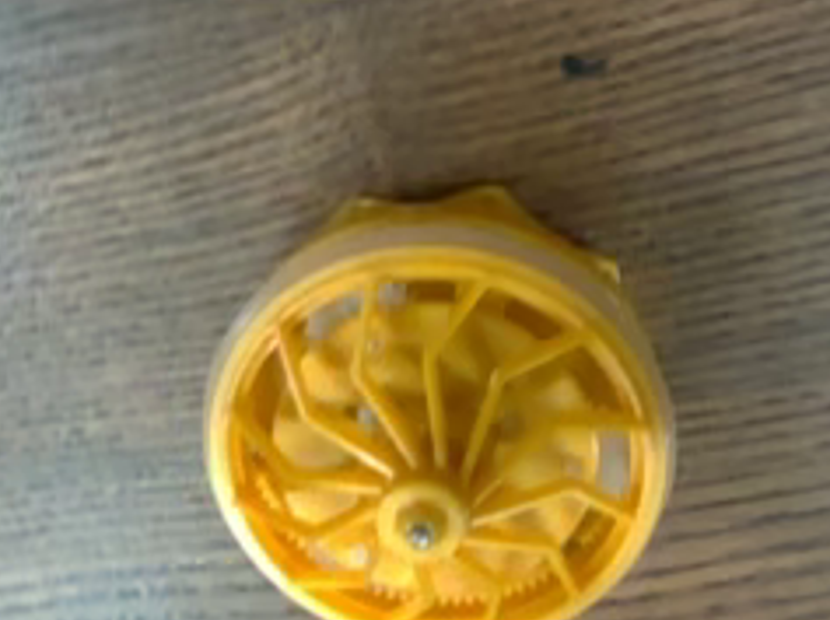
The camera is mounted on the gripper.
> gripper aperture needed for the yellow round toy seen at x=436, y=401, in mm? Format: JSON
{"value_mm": 50}
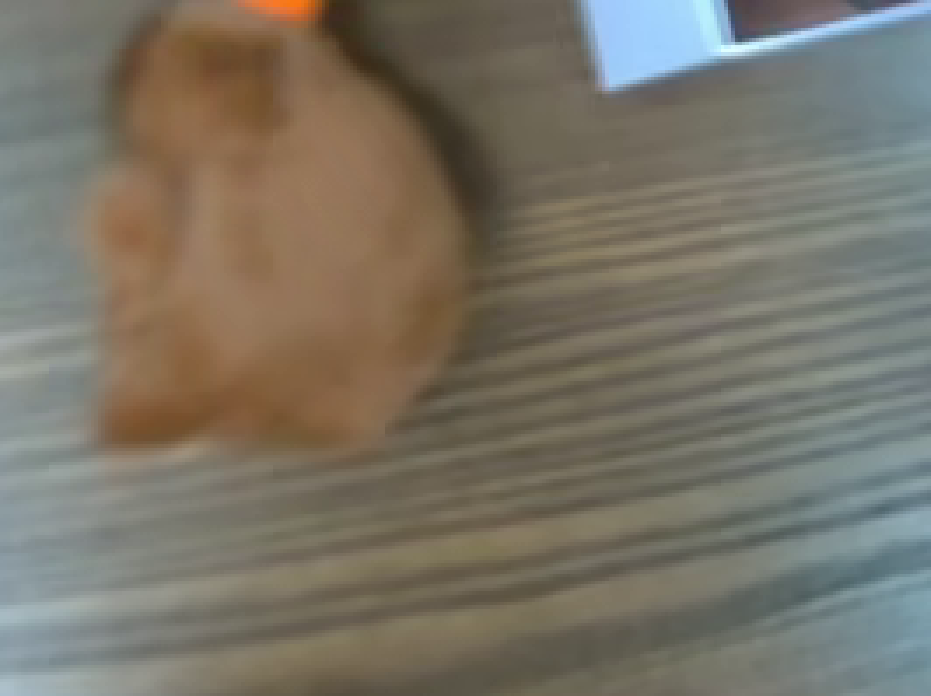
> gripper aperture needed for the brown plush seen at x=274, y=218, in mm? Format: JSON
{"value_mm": 88}
